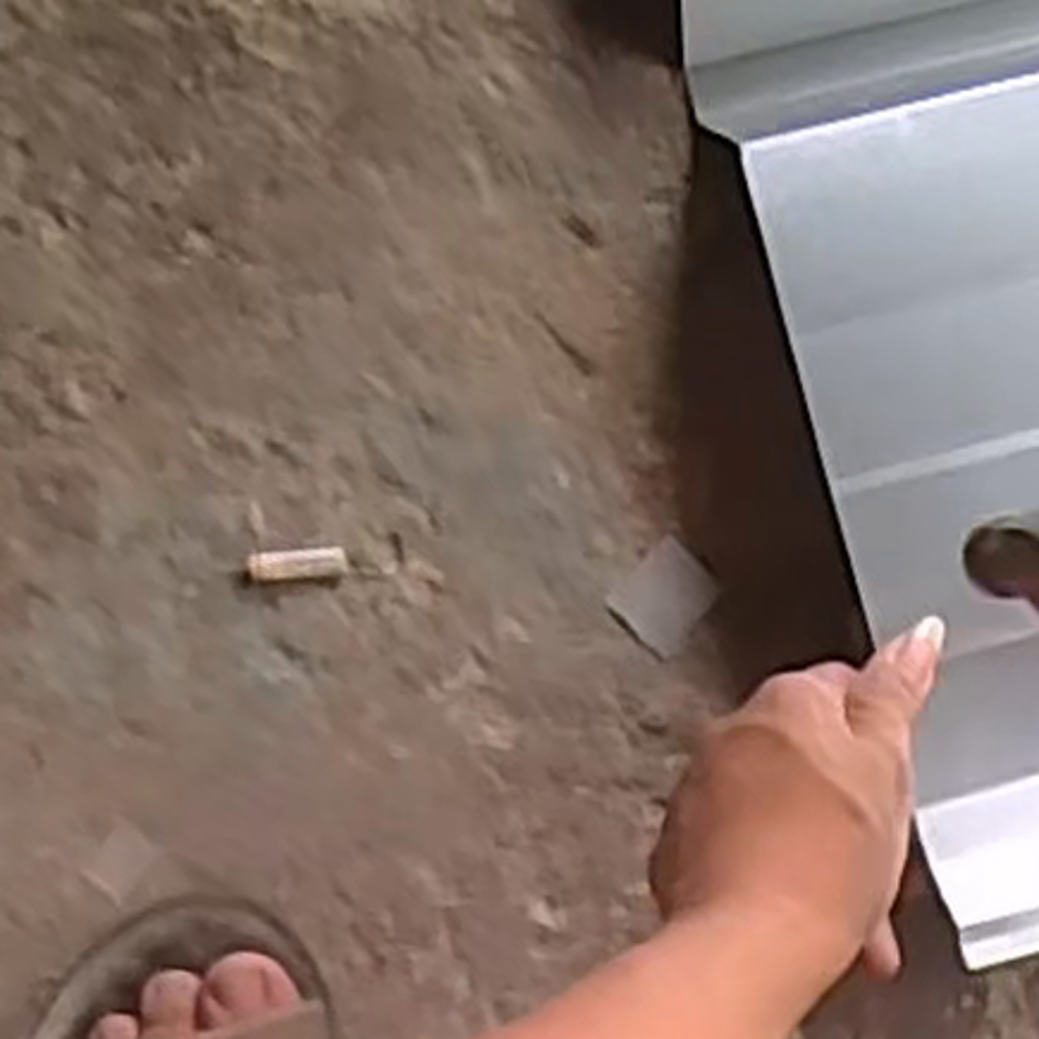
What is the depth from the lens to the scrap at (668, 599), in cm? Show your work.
Opposite edges: (700, 562), (632, 636)
True size across the line of sight ≈ 3.3 cm
Size in the image = √((700 − 632)² + (636 − 562)²) = 100 px
Focal length ≈ 1830 px
Distance = focal length × true size / size in the image = 1830 × 3.3 / 100 = 60.4 cm
